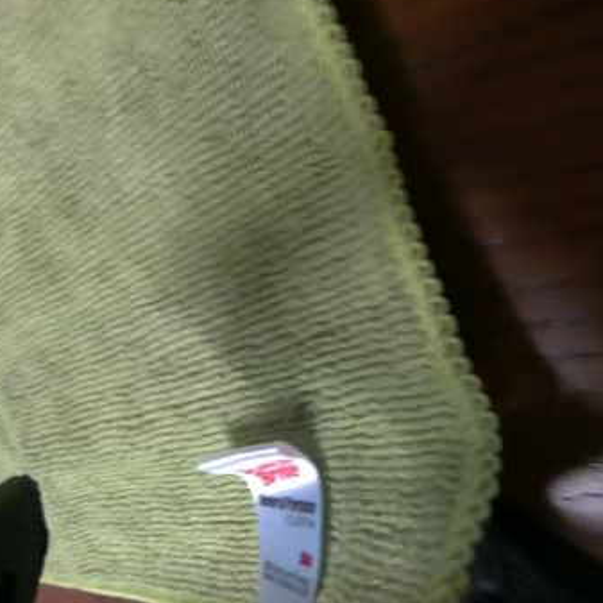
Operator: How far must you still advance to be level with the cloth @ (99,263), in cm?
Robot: 5.0
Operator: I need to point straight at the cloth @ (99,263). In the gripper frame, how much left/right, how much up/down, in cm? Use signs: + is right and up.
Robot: [-3.2, 2.6]
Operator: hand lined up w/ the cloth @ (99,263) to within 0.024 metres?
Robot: No
